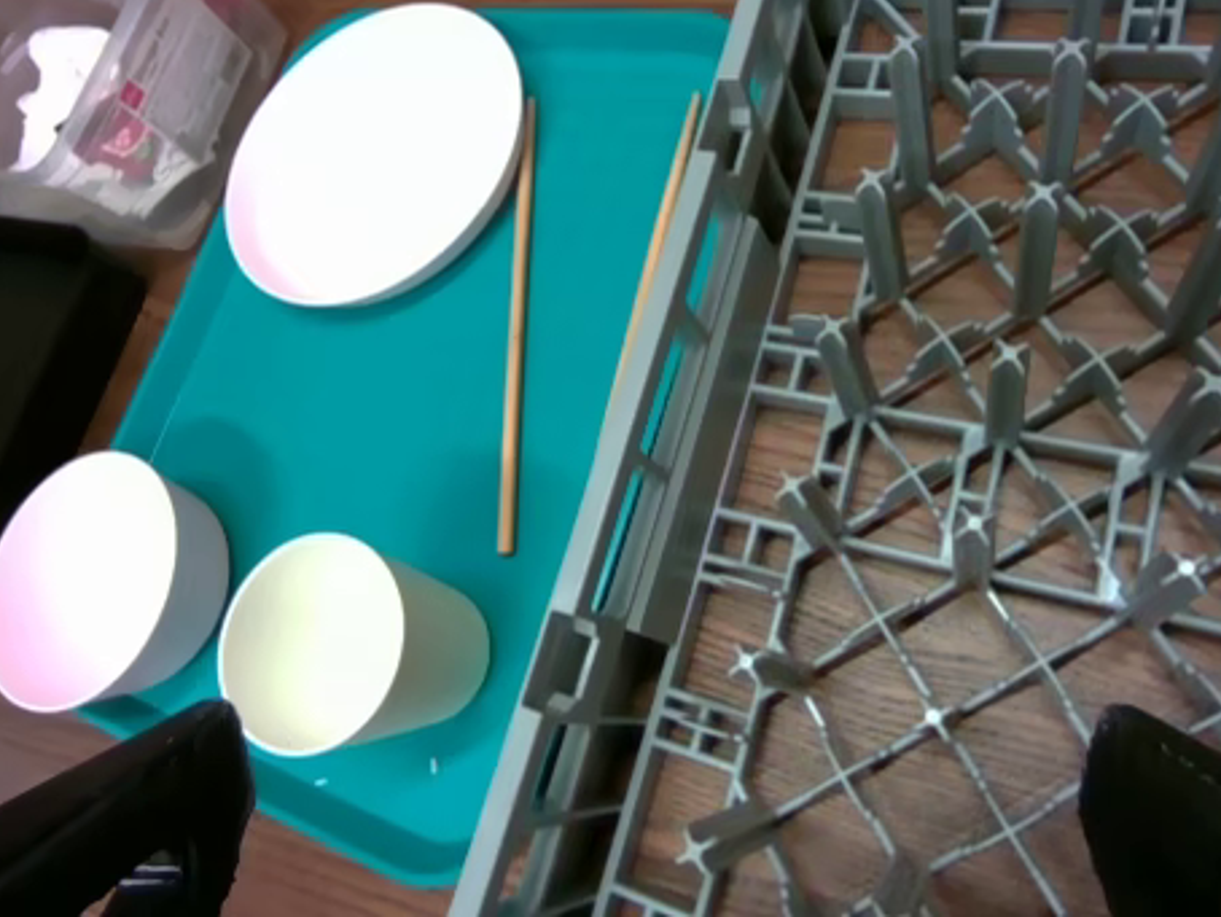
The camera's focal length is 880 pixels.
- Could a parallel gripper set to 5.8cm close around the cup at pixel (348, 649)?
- No
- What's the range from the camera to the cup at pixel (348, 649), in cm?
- 30.1cm
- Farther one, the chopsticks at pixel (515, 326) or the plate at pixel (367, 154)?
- The plate
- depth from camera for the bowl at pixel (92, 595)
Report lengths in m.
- 0.434m
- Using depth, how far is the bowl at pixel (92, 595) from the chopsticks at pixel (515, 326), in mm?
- 253mm
